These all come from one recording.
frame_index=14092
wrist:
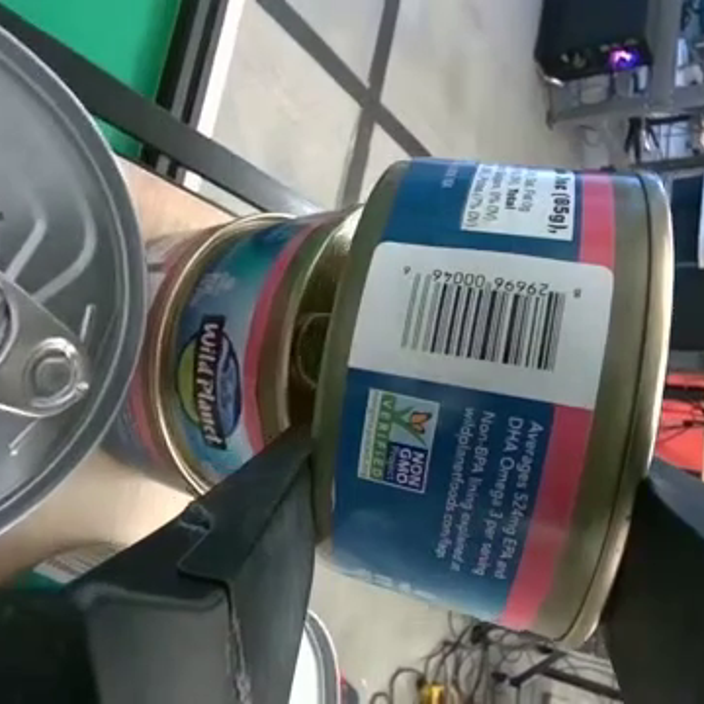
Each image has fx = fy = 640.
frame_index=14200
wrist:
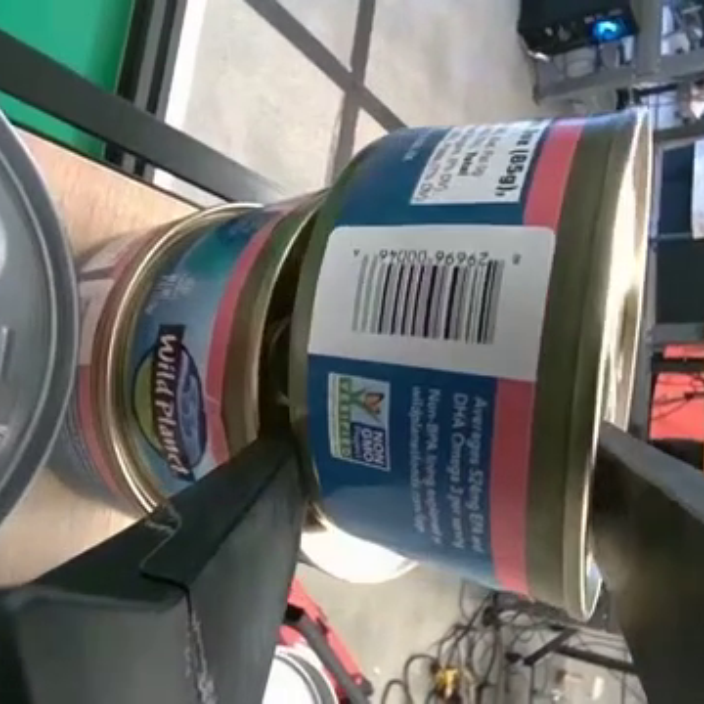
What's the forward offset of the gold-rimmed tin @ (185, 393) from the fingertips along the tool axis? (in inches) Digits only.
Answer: 0.3
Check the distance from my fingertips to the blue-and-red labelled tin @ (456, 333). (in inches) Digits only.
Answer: 1.3
